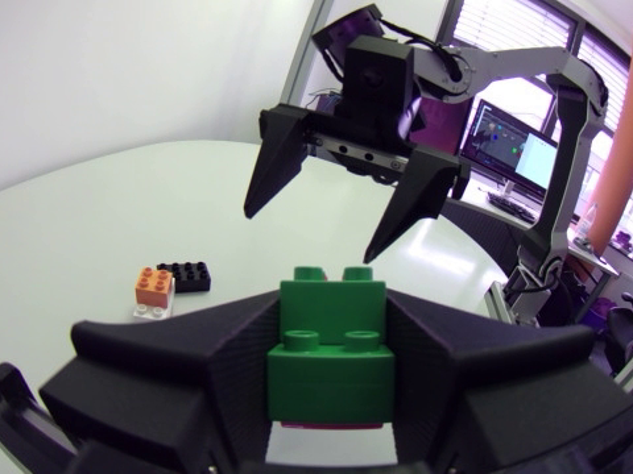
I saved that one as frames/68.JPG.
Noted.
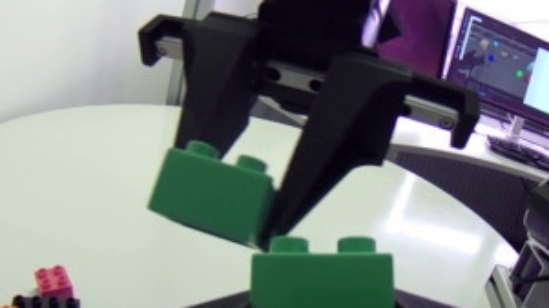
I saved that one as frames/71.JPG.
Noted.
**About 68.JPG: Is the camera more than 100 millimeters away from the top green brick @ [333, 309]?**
No.

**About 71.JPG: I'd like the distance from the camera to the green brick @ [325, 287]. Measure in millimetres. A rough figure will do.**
88 millimeters.

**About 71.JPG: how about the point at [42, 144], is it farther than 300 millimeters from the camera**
Yes.

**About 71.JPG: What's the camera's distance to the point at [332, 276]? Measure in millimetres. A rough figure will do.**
88 millimeters.

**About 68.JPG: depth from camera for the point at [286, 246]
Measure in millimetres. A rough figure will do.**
479 millimeters.

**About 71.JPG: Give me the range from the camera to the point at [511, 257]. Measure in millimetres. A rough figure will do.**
585 millimeters.

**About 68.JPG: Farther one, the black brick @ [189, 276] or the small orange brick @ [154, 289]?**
The black brick.

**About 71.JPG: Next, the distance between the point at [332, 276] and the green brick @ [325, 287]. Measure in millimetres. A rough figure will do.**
3 millimeters.

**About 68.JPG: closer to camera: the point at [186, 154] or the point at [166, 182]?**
The point at [166, 182].

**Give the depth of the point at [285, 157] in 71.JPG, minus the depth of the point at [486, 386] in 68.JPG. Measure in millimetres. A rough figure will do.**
773 millimeters.

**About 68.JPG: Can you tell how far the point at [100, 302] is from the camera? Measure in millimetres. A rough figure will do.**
262 millimeters.

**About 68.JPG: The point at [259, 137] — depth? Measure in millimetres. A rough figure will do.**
1289 millimeters.

